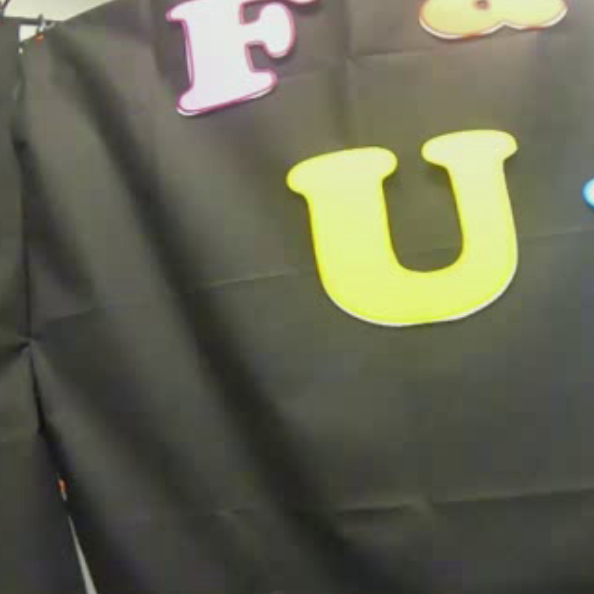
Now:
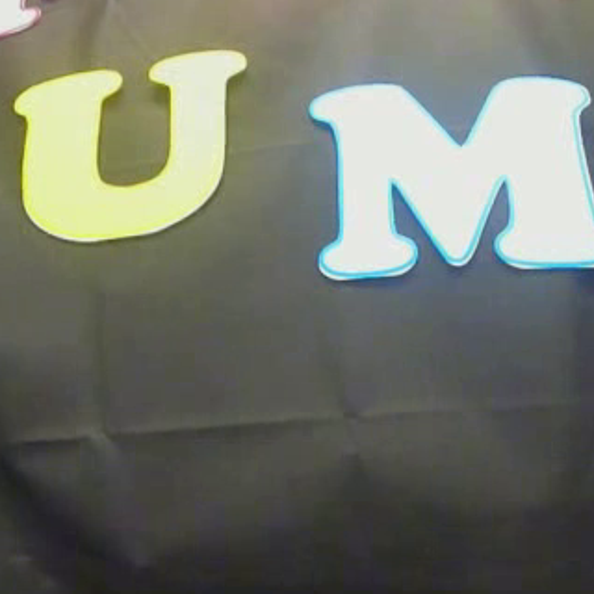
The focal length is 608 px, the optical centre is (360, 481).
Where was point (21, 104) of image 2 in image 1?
[294, 182]
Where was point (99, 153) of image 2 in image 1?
[392, 236]
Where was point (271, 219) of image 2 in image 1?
[565, 305]
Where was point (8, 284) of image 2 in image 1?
[320, 366]
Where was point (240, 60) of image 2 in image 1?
[509, 141]
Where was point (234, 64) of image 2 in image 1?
[505, 145]
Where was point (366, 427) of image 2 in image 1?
out of view
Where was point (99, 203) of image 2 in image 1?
[402, 287]
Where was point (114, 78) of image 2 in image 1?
[387, 157]
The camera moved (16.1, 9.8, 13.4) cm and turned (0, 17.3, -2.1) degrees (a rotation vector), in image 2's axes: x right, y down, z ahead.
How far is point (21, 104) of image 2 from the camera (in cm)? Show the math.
Same point in image 1: (294, 182)
Lens distortion: too large to triangulate
Depth ~ 59.5 cm
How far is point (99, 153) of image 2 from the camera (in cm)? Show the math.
Same point in image 1: (392, 236)
Lens distortion: too large to triangulate
Depth ~ 63.7 cm
